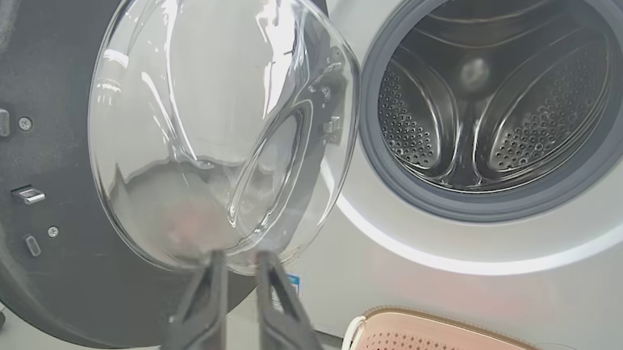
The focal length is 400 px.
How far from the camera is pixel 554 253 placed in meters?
0.61

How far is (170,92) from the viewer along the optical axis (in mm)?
250

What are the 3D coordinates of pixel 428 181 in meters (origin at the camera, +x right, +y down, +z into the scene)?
(0.171, 0.011, 0.636)

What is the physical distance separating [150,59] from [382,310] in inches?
23.16

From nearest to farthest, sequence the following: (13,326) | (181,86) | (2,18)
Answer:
(2,18)
(181,86)
(13,326)

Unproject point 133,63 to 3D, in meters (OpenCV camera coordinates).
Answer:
(-0.110, -0.071, 0.240)

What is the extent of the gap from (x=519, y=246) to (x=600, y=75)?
0.783ft

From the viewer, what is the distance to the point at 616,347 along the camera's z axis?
25.09 inches

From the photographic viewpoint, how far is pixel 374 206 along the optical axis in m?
0.66

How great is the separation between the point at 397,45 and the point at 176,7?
0.39 metres

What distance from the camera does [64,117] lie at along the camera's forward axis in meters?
0.22

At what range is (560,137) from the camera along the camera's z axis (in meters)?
0.58

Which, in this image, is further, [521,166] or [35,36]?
[521,166]

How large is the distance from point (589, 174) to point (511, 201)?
0.09 m

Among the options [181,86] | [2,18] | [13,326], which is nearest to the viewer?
[2,18]

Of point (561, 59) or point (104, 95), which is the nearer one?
point (104, 95)

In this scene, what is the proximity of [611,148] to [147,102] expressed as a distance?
1.856 ft

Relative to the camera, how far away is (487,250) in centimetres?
63.5

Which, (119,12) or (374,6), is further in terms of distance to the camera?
(374,6)

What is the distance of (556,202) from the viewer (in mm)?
600

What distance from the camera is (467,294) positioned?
0.67 m

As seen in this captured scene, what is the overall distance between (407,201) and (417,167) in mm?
56

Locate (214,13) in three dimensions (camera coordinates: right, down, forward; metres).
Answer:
(-0.063, -0.105, 0.261)
